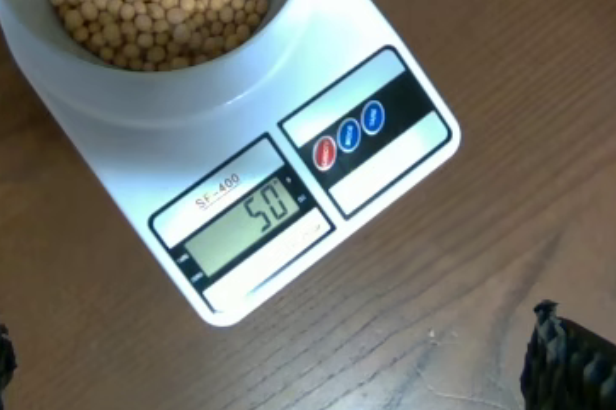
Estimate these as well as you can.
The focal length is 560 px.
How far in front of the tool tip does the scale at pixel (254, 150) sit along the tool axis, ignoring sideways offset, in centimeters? 15.5 cm
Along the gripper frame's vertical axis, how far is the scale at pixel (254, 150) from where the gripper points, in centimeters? 3.7 cm down
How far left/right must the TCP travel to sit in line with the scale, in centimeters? 0.7 cm left
